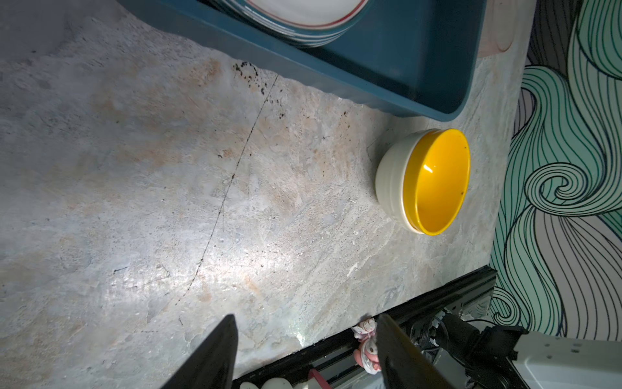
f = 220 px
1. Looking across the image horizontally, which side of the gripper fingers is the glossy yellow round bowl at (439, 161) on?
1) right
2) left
1
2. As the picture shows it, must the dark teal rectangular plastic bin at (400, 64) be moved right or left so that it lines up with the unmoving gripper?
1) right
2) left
2
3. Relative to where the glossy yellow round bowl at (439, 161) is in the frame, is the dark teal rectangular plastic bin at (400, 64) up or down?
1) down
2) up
2
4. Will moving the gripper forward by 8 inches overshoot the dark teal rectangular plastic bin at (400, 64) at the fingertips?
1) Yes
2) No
2
